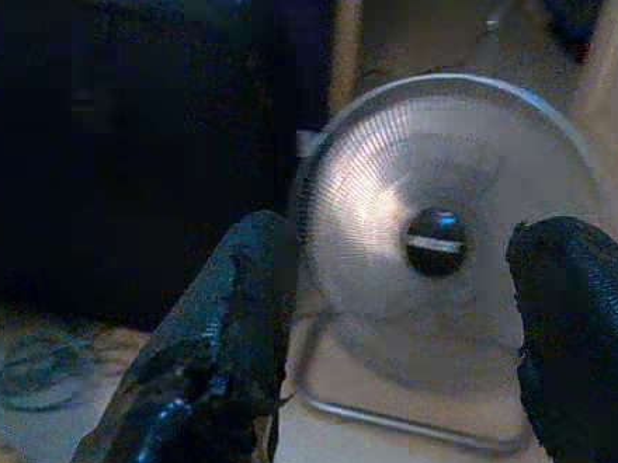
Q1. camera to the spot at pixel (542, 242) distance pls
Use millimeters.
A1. 87

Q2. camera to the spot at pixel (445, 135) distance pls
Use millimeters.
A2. 748

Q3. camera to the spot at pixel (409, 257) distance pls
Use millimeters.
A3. 775

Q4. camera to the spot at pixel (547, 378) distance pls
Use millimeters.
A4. 82

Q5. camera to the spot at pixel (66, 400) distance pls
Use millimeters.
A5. 938

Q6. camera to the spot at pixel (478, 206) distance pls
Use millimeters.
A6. 743

